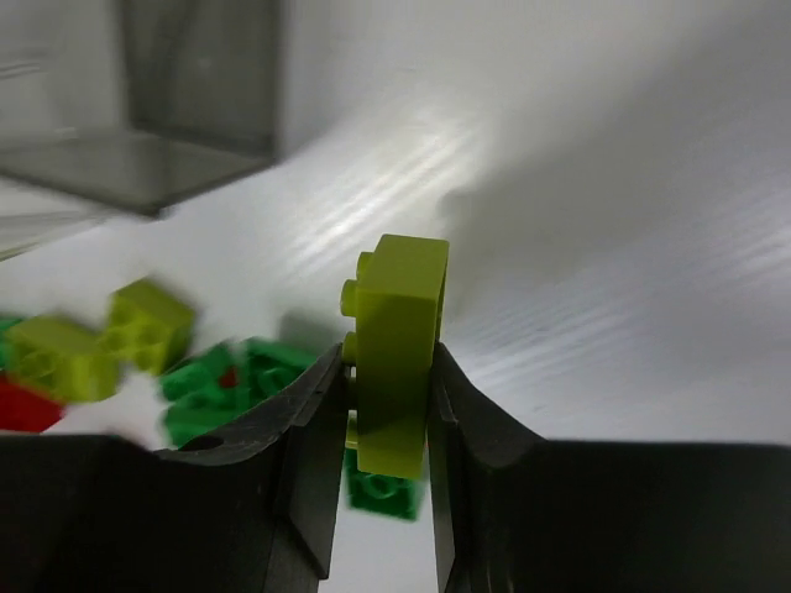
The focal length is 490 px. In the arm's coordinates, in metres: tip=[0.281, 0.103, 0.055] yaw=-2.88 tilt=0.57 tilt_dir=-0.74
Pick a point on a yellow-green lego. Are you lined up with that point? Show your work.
Yellow-green lego: pixel (393, 299)
Going straight down, the gripper lands at: (387, 355)
Gap right in the image ≈ 0.012 m
Gap up in the image ≈ 0.031 m
Image right, in the arm's axes = (cos(yaw), sin(yaw)) = (cos(-2.88), sin(-2.88)) = (-0.966, -0.259)
Image up, in the arm's axes = (-sin(yaw), cos(yaw)) = (0.259, -0.966)
Move = gap right * image right + gap up * image up = 0.012 * (-0.966, -0.259) + 0.031 * (0.259, -0.966) = (-0.004, -0.033) m
Goal = tip + move = (0.281, 0.103) + (-0.004, -0.033) = (0.277, 0.070) m
Length of the move = sqrt((-0.004)^2 + (-0.033)^2) = 0.033 m
Lined up (within 0.02 m)? 0.033 >= 0.02, so no
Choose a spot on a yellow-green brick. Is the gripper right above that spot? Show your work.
Yellow-green brick: pixel (150, 324)
Going straight down, the gripper lands at: (387, 355)
Gap right in the image ≈ -0.121 m
Gap up in the image ≈ -0.019 m (as if seen from straight overhead; perspective puts the point's pixel above the landing spot)
Image right, in the arm's axes = (cos(yaw), sin(yaw)) = (cos(-2.88), sin(-2.88)) = (-0.966, -0.259)
Image up, in the arm's axes = (-sin(yaw), cos(yaw)) = (0.259, -0.966)
Move = gap right * image right + gap up * image up = -0.121 * (-0.966, -0.259) + (-0.019) * (0.259, -0.966) = (0.112, 0.050) m
Goal = tip + move = (0.281, 0.103) + (0.112, 0.050) = (0.393, 0.153) m
Length of the move = sqrt(0.112^2 + 0.050^2) = 0.123 m
Lined up (within 0.02 m)? 0.123 >= 0.02, so no
